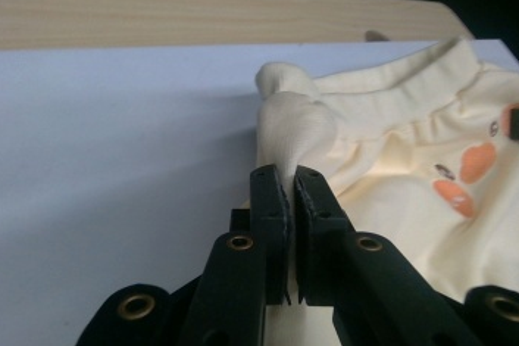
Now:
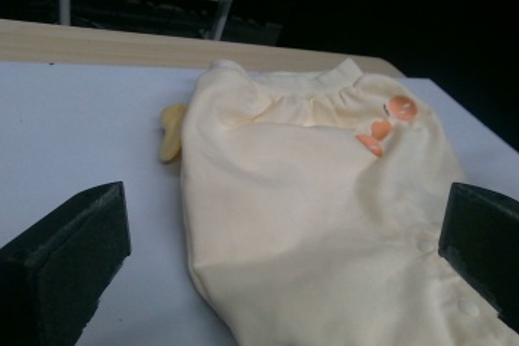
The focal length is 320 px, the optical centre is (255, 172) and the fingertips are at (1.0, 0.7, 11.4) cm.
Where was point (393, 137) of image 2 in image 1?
[495, 174]
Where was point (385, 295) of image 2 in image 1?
out of view
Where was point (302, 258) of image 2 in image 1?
out of view
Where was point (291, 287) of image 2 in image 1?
out of view
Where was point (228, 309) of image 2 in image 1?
out of view
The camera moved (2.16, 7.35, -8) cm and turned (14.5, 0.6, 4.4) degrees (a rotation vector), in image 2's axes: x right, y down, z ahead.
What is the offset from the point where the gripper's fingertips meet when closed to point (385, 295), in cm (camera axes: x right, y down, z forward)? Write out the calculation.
Same point in image 1: out of view, so can't triangulate
Depth ≈ 17.3 cm
Right of the camera = (x - centre x) * depth / focal length = (385 - 255) * 17.3 / 320 = 7.0 cm
Down from the camera = (y - centre y) * depth / focal length = (295 - 172) * 17.3 / 320 = 6.6 cm
From the fingertips = (right, down, depth) - fingertips = (7.0, 6.6, 17.3) - (1.0, 0.7, 11.4) = (6.0, 5.9, 5.9) cm
Is that point where the fingertips would close? no
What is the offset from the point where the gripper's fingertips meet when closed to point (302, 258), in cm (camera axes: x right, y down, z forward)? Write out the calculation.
Same point in image 1: out of view, so can't triangulate
Depth ≈ 18.9 cm
Right of the camera = (x - centre x) * depth / focal length = (302 - 255) * 18.9 / 320 = 2.8 cm
Down from the camera = (y - centre y) * depth / focal length = (258 - 172) * 18.9 / 320 = 5.1 cm
From the fingertips = (right, down, depth) - fingertips = (2.8, 5.1, 18.9) - (1.0, 0.7, 11.4) = (1.8, 4.4, 7.5) cm
Is that point where the fingertips would close? no
